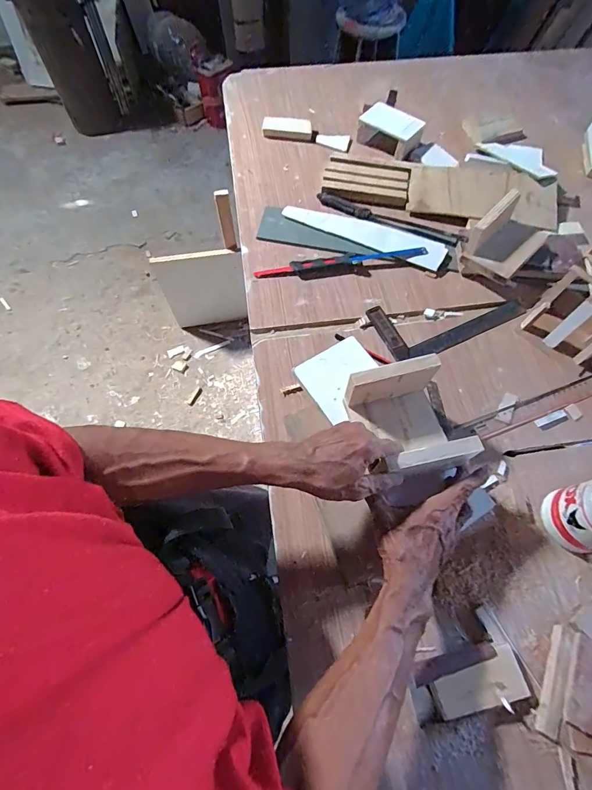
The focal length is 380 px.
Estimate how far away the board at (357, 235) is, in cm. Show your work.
Edge pixels: (287, 206), (443, 261)
Actual span ~ 30.7 cm
Span in the image = sqrt((443 - 287)**2 + (261 - 206)**2) = 165 px
Depth = focal length * actual span / span in the image = 380 * 30.7 / 165 = 70.7 cm
